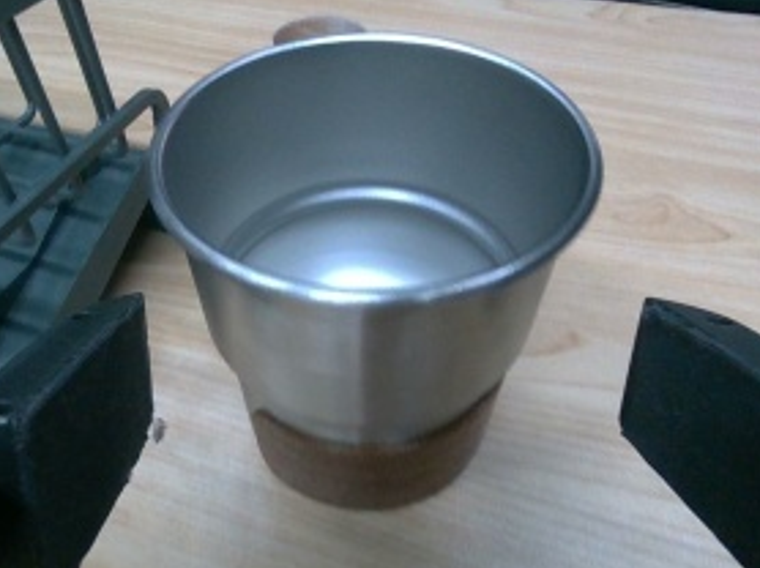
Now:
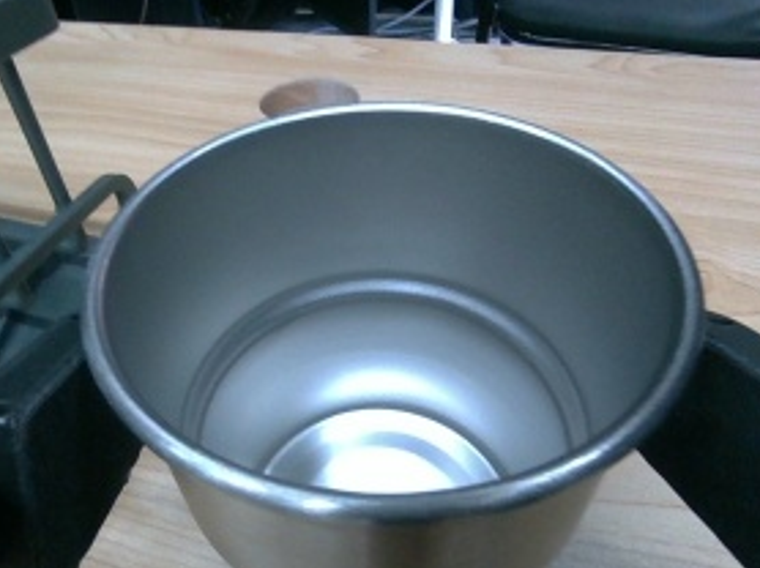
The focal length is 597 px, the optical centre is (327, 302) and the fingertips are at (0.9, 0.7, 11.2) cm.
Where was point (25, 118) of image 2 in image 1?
[82, 34]
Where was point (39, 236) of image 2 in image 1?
[92, 136]
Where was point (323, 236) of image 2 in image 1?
[328, 145]
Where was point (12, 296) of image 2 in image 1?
[66, 188]
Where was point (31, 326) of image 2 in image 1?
[79, 219]
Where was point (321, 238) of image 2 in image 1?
[326, 147]
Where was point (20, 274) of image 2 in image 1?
[76, 168]
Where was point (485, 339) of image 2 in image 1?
[448, 234]
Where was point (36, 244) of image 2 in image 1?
[90, 143]
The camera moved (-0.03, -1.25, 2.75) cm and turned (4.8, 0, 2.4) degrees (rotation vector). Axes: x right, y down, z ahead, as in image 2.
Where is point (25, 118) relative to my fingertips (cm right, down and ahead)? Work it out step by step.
Same point in image 1: (82, 34)
Lens distortion: small
With the camera's turn undone = (82, 34) rotated by (-4.8, 0, -2.4) degrees = (80, 102)
Disparity in x = 80 - 25 = 55 px
Pixels from centre = 80 - 327 = -247 px
Depth = (focal length * move right - pixels from centre * move ahead) / disparity = (597 * (-0.03) - (-247) * 2.75) / 55 = (-17.91 - (-679.25)) / 55 = 661.34 / 55 = 12.0 cm
Right of the camera = (x - centre x) * depth / focal length = (25 - 327) * 12.0 / 597 = -6.1 cm
Down from the camera = (y - centre y) * depth / focal length = (118 - 302) * 12.0 / 597 = -3.7 cm
From the fingertips = (right, down, depth) - fingertips = (-6.1, -3.7, 12.0) - (0.9, 0.7, 11.2) = (-7.0, -4.4, 0.8) cm
Is that point where the fingertips would close? no
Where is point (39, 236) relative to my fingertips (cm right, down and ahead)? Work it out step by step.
Same point in image 1: (92, 136)
Lens distortion: small
With the camera's turn undone = (92, 136) rotated by (-4.8, 0, -2.4) degrees = (91, 198)
Disparity in x = 91 - 39 = 52 px
Pixels from centre = 91 - 327 = -236 px
Depth = (focal length * move right - pixels from centre * move ahead) / disparity = (597 * (-0.03) - (-236) * 2.75) / 52 = (-17.91 - (-649)) / 52 = 631.09 / 52 = 12.1 cm
Right of the camera = (x - centre x) * depth / focal length = (39 - 327) * 12.1 / 597 = -5.8 cm
Down from the camera = (y - centre y) * depth / focal length = (236 - 302) * 12.1 / 597 = -1.3 cm
From the fingertips = (right, down, depth) - fingertips = (-5.8, -1.3, 12.1) - (0.9, 0.7, 11.2) = (-6.7, -2.0, 0.9) cm
Is that point where the fingertips would close? no
